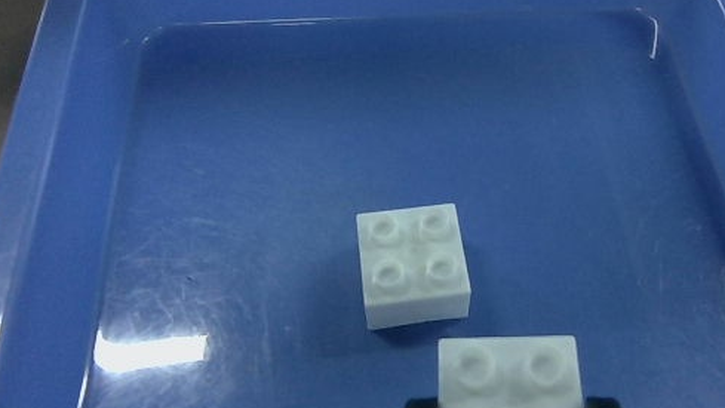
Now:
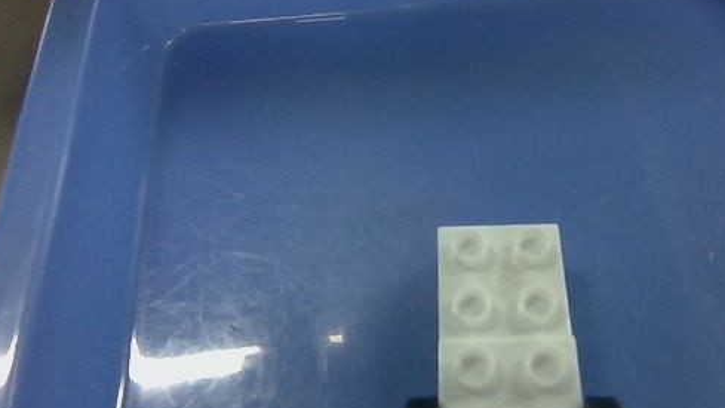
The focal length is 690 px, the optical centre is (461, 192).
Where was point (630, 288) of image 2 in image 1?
[522, 259]
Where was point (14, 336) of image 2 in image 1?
[8, 274]
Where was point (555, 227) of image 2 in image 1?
[452, 206]
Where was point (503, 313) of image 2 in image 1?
[408, 271]
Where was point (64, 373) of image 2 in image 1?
[48, 308]
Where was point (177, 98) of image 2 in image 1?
[150, 87]
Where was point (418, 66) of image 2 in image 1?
[361, 68]
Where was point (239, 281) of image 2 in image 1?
[197, 242]
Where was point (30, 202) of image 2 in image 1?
[24, 168]
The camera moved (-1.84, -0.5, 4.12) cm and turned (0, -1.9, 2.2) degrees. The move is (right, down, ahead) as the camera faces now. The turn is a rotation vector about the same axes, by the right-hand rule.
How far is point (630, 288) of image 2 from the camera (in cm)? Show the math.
Match in image 1: (522, 259)
Lens distortion: small
Without the rotation = (522, 259) rotated by (0, 1.9, -2.2) degrees = (548, 256)
Parallax in x = 548 − 630 = -82 px
Pixels from centre = 548 − 461 = 87 px
Depth = (focal length × move right − pixels from centre × move ahead) ÷ parallax = (690 × (-1.84) − 87 × 4.12) ÷ (-82) = (-1269.6 − 358.44) ÷ (-82) = -1628.04 ÷ (-82) = 19.9 cm
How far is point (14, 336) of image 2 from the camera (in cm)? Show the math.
Match in image 1: (8, 274)
Lens distortion: small
Without the rotation = (8, 274) rotated by (0, 1.9, -2.2) degrees = (43, 289)
Parallax in y = 289 − 336 = -47 px
Pixels from centre = 289 − 192 = 97 px
Depth = (focal length × move down − pixels from centre × move ahead) ÷ parallax = (690 × (-0.5) − 97 × 4.12) ÷ (-47) = (-345 − 399.64) ÷ (-47) = -744.64 ÷ (-47) = 15.8 cm
